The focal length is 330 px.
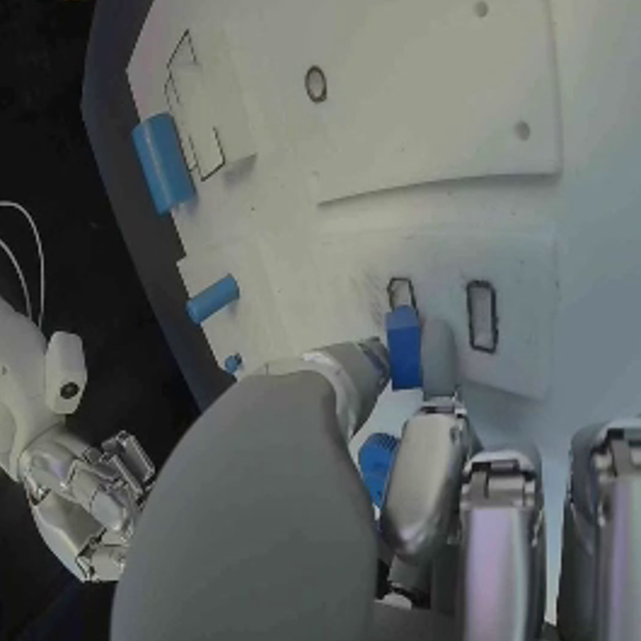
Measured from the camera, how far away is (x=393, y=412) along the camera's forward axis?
7.77 inches

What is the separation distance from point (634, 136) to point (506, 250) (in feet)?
0.182

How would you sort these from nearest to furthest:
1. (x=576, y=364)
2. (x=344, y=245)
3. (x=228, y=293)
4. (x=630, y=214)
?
(x=630, y=214) → (x=576, y=364) → (x=344, y=245) → (x=228, y=293)

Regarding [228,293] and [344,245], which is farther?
[228,293]

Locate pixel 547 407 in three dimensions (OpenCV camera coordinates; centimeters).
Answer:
(10.0, 2.7, 12.0)

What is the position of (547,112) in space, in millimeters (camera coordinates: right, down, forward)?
(66, -56, 81)

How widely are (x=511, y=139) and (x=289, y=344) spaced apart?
0.596 feet

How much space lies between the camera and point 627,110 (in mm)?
65

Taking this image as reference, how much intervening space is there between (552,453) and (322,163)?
0.155 metres

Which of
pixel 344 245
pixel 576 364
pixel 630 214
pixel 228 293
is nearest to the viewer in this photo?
pixel 630 214

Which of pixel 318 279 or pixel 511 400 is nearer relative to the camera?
pixel 511 400

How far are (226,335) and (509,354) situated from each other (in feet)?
0.807

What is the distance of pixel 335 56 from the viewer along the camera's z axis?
0.412 ft

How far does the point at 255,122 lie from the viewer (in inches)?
6.88

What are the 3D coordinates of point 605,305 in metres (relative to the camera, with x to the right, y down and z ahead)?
(0.099, -0.010, 0.089)

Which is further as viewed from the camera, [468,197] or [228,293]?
[228,293]

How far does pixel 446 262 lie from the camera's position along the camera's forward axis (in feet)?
0.420

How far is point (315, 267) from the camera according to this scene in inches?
7.33

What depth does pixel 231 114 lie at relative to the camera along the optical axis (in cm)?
17.4

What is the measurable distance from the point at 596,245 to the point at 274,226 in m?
0.163

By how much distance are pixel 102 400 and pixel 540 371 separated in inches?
36.27

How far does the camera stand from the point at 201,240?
27.1cm

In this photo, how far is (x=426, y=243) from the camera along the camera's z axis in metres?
0.131
